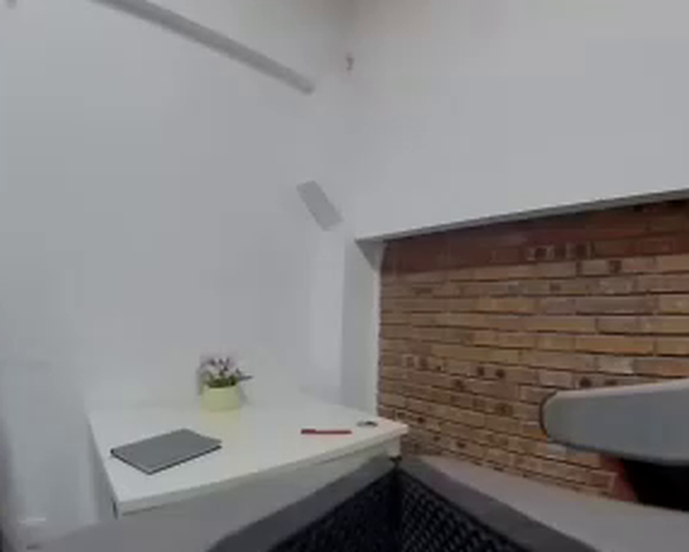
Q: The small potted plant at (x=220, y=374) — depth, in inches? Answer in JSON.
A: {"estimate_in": 49.1}
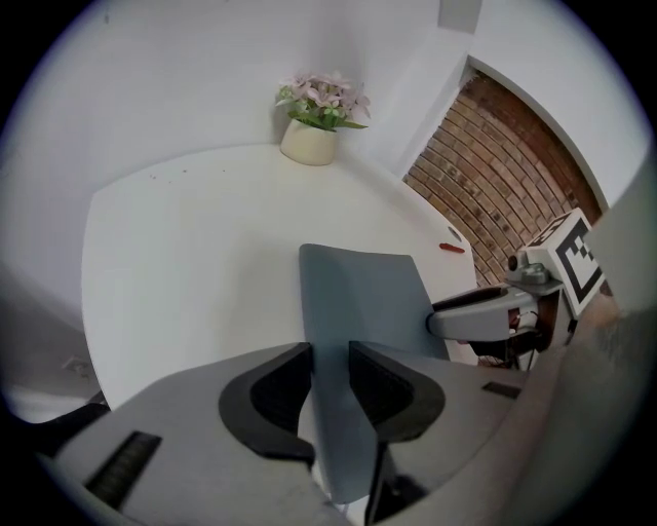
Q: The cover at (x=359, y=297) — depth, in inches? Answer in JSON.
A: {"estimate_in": 5.8}
